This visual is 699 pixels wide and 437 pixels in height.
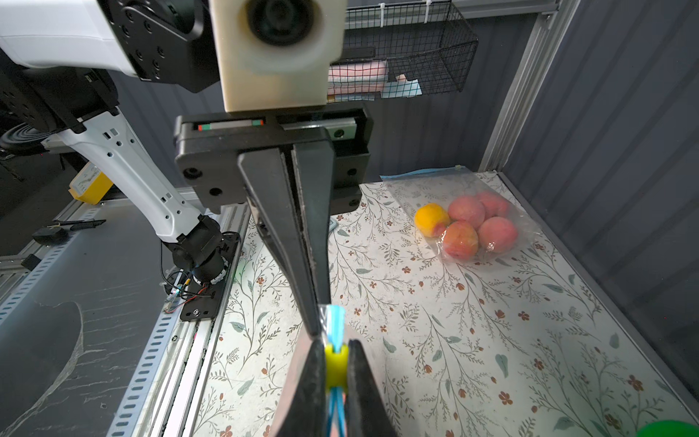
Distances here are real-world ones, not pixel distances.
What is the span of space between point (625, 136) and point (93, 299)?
1.062 metres

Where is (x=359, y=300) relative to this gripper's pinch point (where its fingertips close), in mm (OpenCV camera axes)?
(40, 107, 387)

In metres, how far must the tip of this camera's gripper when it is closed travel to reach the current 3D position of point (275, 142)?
0.088

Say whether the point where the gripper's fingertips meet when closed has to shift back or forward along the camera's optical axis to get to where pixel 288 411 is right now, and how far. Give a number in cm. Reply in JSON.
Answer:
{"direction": "back", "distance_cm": 3.3}

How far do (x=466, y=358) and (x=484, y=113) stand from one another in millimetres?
569

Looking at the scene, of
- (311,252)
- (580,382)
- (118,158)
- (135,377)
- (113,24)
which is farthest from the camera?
(135,377)

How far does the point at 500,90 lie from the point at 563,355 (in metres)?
0.556

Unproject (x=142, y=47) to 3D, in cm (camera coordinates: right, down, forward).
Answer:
(-12.7, -10.1, 15.9)

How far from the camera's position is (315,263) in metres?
0.100

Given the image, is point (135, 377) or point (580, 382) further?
point (135, 377)

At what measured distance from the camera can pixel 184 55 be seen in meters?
0.150

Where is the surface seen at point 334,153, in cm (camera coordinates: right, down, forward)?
(-0.2, -2.7, 11.6)

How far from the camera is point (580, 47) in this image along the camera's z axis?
18.87 inches

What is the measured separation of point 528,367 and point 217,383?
19.71 inches

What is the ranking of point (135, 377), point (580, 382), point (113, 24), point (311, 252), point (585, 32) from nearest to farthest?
point (311, 252) → point (113, 24) → point (580, 382) → point (135, 377) → point (585, 32)

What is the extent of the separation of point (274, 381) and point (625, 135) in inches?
27.73

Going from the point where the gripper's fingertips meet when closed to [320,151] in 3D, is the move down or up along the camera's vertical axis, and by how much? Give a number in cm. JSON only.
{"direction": "up", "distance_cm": 7.8}

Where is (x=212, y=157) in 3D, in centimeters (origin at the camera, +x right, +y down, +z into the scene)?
(-5.4, -2.3, 10.5)

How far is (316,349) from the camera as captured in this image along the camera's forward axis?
0.283 feet

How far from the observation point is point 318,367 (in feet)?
0.255

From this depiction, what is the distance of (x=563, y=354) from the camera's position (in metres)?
0.392

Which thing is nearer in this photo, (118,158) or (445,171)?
(118,158)

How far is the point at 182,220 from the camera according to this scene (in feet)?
1.416

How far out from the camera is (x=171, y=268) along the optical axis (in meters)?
0.561

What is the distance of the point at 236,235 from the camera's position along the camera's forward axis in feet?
2.000

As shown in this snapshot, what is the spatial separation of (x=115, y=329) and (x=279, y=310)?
1.046 feet

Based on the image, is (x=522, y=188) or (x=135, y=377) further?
(x=522, y=188)
